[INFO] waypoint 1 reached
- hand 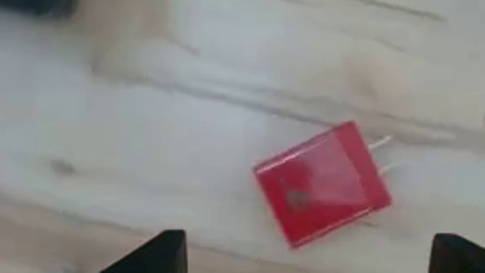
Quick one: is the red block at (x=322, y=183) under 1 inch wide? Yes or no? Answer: No
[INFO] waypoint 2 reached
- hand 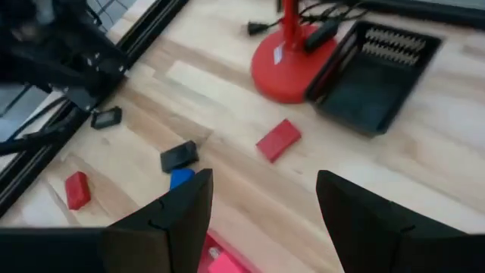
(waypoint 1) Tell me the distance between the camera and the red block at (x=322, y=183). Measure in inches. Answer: The image puts the red block at (x=322, y=183) at a depth of 10.8 inches.
